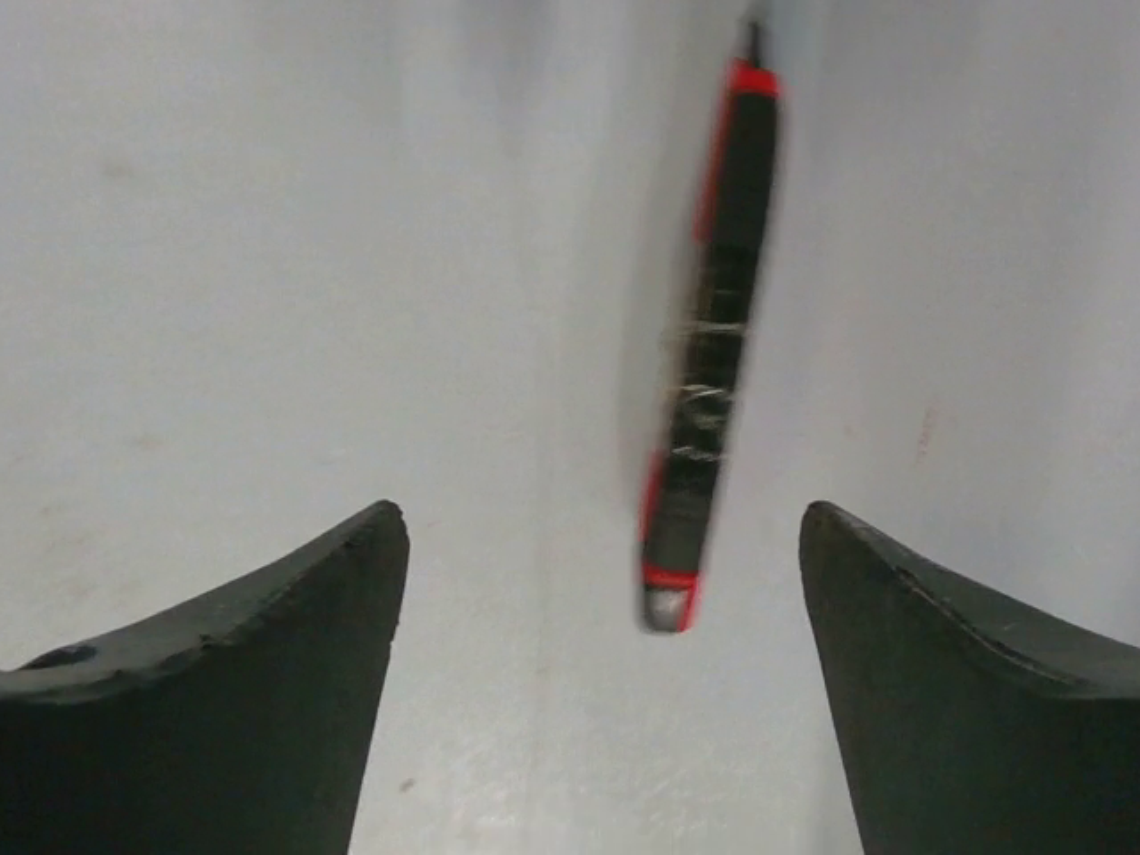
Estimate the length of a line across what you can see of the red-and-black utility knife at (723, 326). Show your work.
Physical size ≈ 1.5 cm
Edges: (686, 319), (746, 331)
Apparent size = √((746 − 686)² + (331 − 319)²) = 61 px
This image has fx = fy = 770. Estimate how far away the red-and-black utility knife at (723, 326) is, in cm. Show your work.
Depth = focal length × physical size / apparent size = 770 × 1.5 / 61 = 18.9 cm
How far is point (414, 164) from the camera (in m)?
0.21
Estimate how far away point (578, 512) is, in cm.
23.5
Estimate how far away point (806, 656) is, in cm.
24.7
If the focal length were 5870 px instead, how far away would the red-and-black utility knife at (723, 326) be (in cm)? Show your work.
Depth = focal length × physical size / apparent size = 5870 × 1.5 / 61 = 144.3 cm
